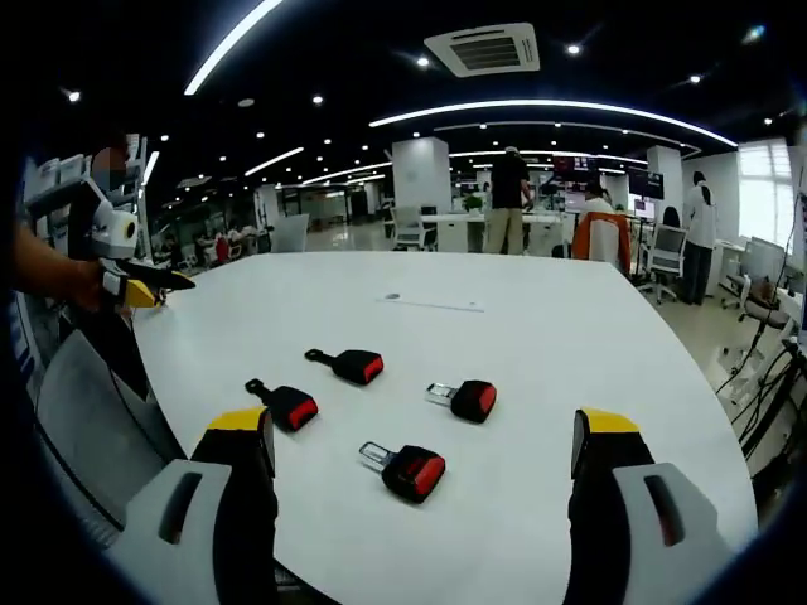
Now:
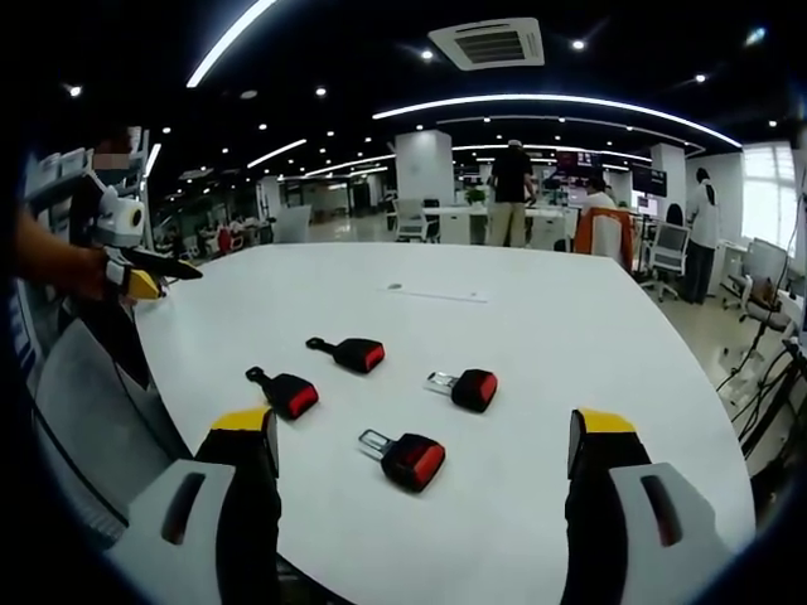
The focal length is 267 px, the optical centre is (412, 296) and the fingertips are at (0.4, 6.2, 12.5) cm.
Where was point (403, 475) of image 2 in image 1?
[404, 486]
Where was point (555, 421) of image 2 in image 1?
[554, 431]
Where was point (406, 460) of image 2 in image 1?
[407, 472]
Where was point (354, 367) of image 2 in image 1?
[353, 379]
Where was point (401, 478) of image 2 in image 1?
[402, 489]
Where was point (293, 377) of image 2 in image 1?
[292, 389]
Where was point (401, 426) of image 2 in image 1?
[401, 438]
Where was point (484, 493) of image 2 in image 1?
[485, 503]
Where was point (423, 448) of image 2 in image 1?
[423, 459]
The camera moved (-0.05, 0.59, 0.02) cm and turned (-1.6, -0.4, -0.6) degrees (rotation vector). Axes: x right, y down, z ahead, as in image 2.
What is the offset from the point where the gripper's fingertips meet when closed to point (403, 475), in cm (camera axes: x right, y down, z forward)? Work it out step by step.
Same point in image 1: (404, 486)
Lens distortion: too large to triangulate
Depth by eye ≈ 19.9 cm
Right of the camera ≈ -0.8 cm
Down from the camera ≈ 15.9 cm
From the fingertips = (right, down, depth) - fingertips = (-0.8, 15.9, 19.9) - (0.4, 6.2, 12.5) = (-1.2, 9.7, 7.4) cm
Is that point where the fingertips would close? no
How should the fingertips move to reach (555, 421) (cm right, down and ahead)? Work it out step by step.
Same point in image 1: (554, 431)
Lens distortion: too large to triangulate
Depth by eye ≈ 25.4 cm
Right of the camera ≈ 16.7 cm
Down from the camera ≈ 14.6 cm
From the fingertips = (right, down, depth) - fingertips = (16.7, 14.6, 25.4) - (0.4, 6.2, 12.5) = (16.3, 8.4, 12.9) cm
Is that point where the fingertips would close? no
